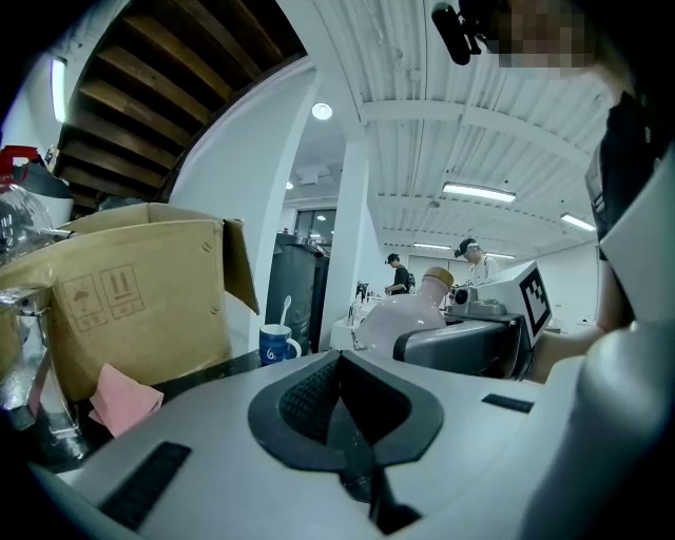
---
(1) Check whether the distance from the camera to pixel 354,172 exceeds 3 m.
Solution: no
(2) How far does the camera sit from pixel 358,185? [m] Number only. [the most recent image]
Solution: 1.45
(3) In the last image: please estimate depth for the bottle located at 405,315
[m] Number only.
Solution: 0.12
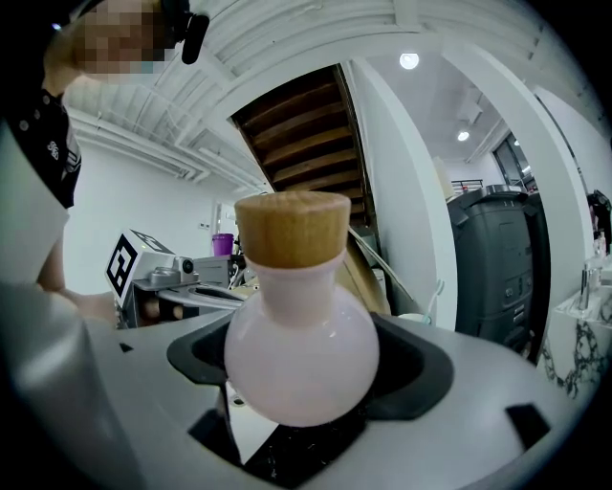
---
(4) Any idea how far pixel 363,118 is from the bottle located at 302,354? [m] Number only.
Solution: 1.99
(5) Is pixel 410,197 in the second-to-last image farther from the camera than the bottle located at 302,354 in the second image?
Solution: yes
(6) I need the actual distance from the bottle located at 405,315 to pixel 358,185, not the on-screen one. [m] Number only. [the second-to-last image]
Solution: 1.60
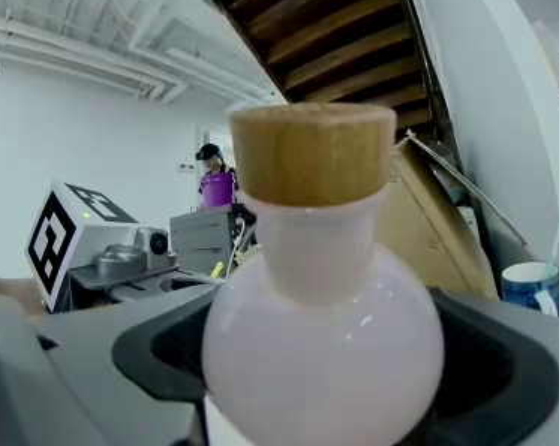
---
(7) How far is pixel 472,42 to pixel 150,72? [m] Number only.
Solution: 2.50
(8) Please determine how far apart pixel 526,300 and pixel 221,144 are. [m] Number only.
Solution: 3.13
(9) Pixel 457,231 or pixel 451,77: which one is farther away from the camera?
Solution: pixel 451,77
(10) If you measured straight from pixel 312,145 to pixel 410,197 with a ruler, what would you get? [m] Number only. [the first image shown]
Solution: 2.08
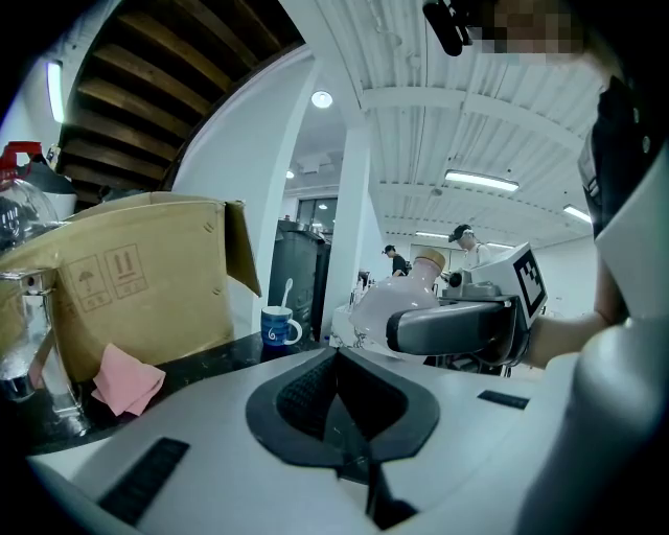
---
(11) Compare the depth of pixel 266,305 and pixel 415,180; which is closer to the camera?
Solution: pixel 266,305
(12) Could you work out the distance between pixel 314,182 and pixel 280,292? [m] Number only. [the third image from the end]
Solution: 2.08
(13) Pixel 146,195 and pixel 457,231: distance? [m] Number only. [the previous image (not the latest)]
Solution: 2.56
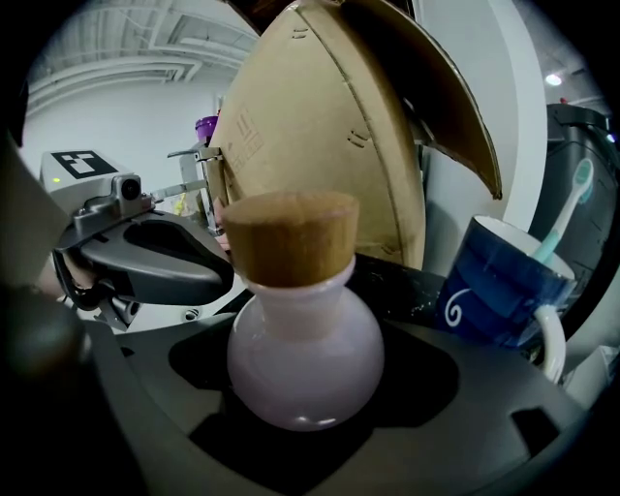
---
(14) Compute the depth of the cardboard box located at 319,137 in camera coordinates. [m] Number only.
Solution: 0.13
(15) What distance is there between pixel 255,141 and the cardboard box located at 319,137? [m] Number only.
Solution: 0.11
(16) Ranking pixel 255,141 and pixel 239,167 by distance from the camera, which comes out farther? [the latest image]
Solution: pixel 239,167
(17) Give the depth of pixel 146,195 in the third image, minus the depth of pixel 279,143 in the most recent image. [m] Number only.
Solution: 2.08
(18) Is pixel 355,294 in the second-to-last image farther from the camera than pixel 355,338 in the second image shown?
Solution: yes
